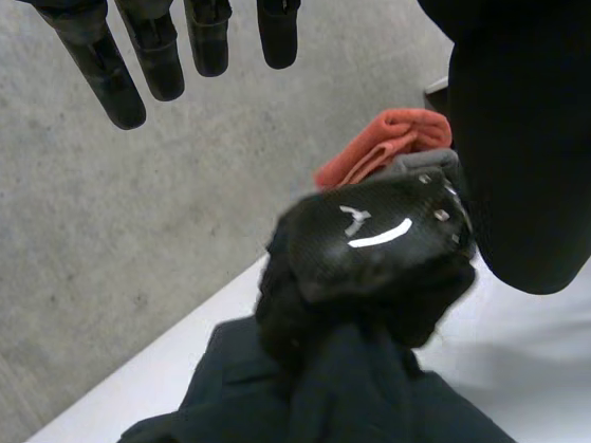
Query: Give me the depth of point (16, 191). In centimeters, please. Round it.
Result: About 60 cm
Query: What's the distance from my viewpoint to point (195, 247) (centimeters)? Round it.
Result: About 81 cm
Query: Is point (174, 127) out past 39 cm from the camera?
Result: Yes
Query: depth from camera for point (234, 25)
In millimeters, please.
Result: About 976 mm
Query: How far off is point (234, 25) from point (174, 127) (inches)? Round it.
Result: About 13 in
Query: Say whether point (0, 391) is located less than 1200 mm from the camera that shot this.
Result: Yes
